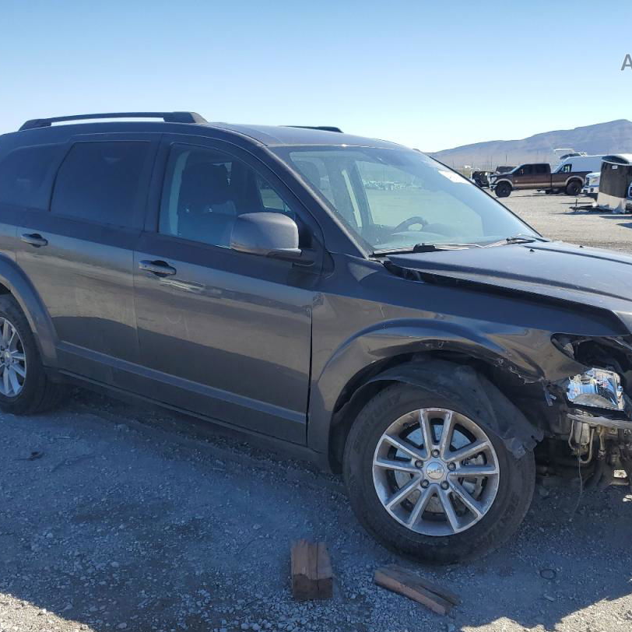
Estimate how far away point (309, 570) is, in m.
3.529
